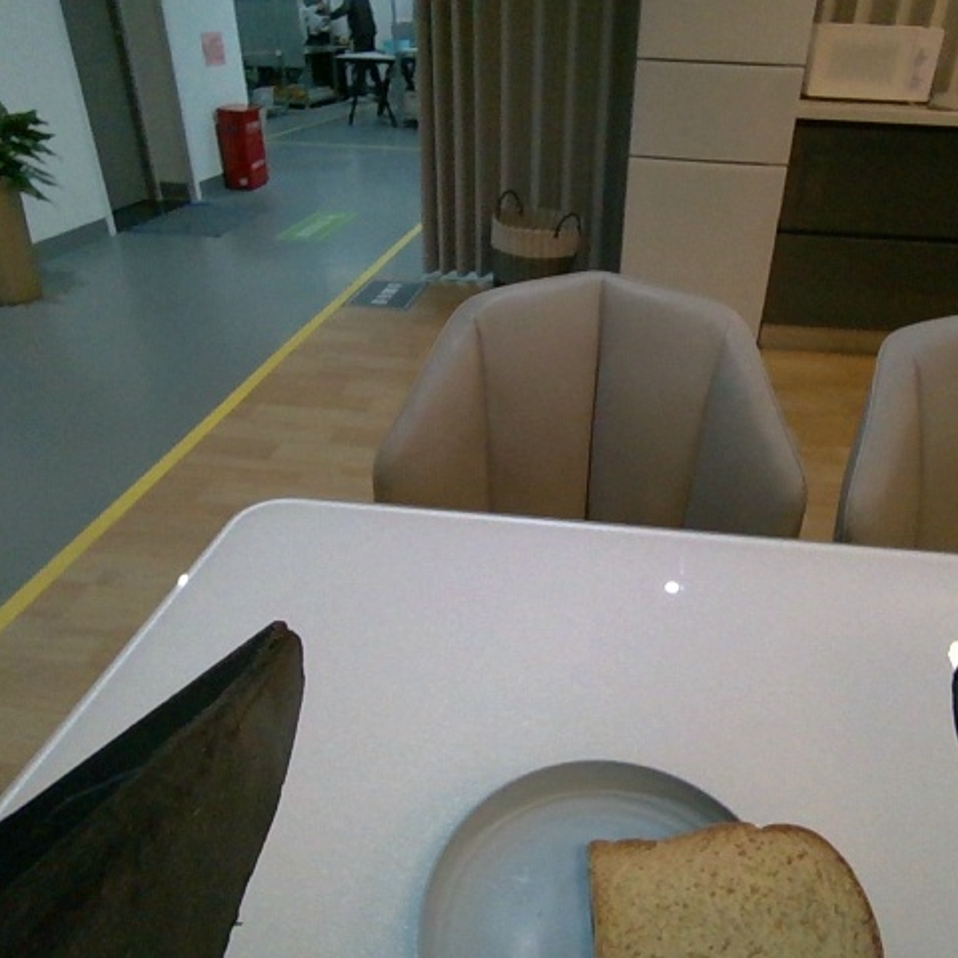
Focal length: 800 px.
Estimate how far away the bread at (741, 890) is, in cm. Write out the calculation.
Actual span: about 13.8 cm
Opposite edges: (591, 890), (863, 890)
Span in the image = 863 - 591 = 272 px
Distance = focal length * actual span / span in the image = 800 * 13.8 / 272 = 40.6 cm
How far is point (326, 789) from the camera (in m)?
0.508
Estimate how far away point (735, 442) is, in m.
0.894
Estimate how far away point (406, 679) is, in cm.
60.5
